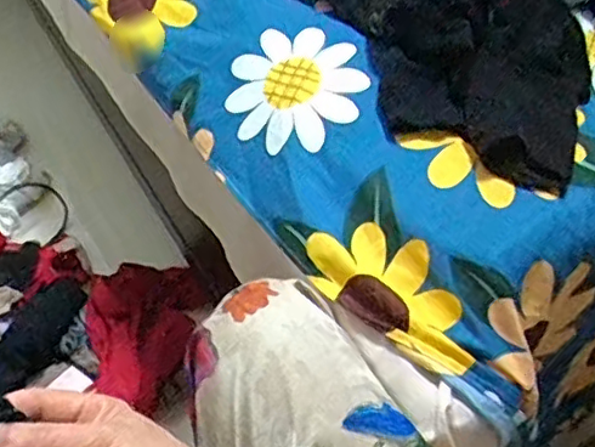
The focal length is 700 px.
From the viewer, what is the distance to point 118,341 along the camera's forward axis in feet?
3.16

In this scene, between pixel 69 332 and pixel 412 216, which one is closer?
pixel 412 216

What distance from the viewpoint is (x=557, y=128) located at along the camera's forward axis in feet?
1.85

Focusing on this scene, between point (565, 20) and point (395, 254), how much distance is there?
25.6cm

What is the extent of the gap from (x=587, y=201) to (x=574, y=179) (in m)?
0.02

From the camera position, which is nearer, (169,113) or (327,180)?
(327,180)

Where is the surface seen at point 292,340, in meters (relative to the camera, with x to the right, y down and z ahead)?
(-0.004, 0.080, 0.479)

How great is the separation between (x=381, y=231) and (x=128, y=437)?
0.26m

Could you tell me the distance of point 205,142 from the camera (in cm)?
64.7

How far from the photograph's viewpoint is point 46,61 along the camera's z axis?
5.505ft

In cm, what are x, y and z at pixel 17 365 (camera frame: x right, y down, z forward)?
(-38.3, 19.4, 96.4)

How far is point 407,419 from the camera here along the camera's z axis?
48.0cm

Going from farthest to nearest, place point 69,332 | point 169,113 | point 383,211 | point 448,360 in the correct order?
point 69,332 > point 169,113 > point 383,211 > point 448,360

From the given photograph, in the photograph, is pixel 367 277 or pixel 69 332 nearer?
pixel 367 277

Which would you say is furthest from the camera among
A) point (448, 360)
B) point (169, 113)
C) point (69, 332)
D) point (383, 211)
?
point (69, 332)

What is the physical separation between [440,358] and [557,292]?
112 mm

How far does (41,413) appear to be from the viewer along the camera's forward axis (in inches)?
14.61

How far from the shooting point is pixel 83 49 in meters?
0.94

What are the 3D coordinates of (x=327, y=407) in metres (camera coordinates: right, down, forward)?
(0.019, 0.120, 0.454)

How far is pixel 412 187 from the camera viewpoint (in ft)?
1.78

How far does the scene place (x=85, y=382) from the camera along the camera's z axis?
36.93 inches

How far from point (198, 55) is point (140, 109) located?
172 mm

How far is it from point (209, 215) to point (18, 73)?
1188mm
